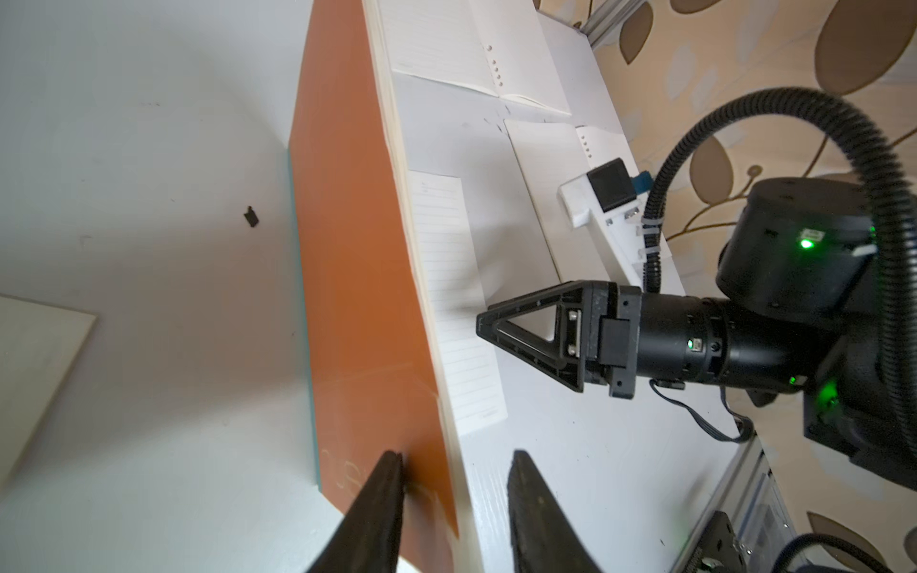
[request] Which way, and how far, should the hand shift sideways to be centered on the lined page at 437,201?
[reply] 1.8 cm to the left
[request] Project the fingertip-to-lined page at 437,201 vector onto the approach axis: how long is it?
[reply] approx. 23.1 cm
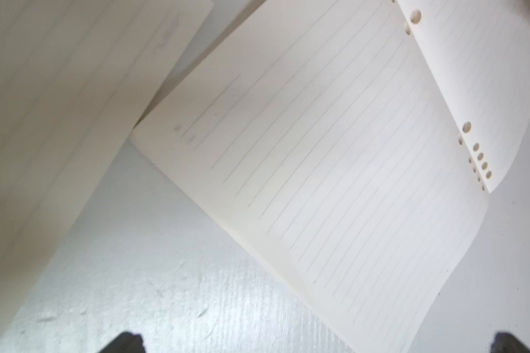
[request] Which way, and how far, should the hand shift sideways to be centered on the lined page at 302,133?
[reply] 0.7 cm to the left
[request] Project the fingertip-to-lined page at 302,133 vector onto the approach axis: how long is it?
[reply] approx. 9.8 cm
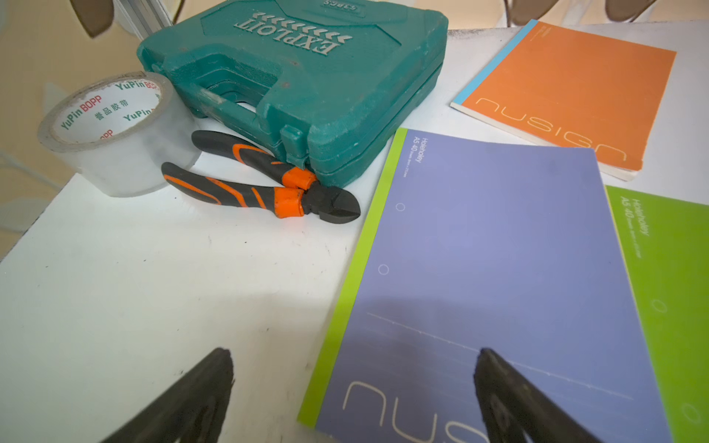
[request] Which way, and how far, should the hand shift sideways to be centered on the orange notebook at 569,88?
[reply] 21.4 cm to the right
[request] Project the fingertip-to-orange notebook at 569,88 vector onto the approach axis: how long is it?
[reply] approx. 21.1 cm
